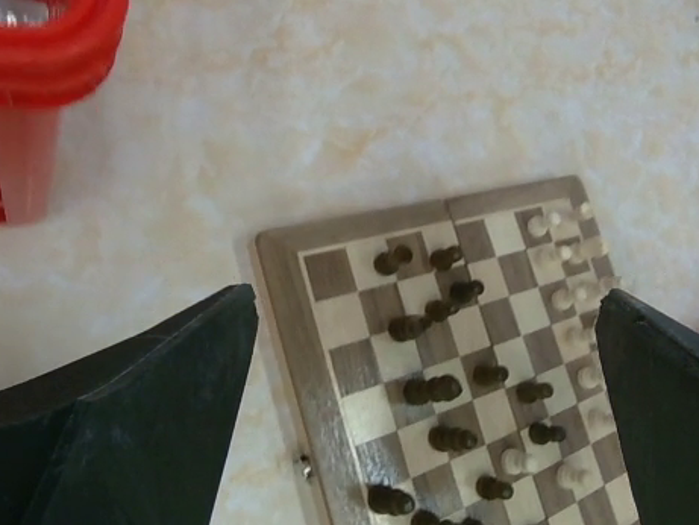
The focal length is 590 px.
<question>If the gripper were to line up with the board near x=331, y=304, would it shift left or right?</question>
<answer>Left</answer>
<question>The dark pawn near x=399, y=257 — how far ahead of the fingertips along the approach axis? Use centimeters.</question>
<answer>15.4 cm</answer>
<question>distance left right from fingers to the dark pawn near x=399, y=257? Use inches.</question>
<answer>0.6 in to the left</answer>
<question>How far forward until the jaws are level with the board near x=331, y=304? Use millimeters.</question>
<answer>127 mm</answer>
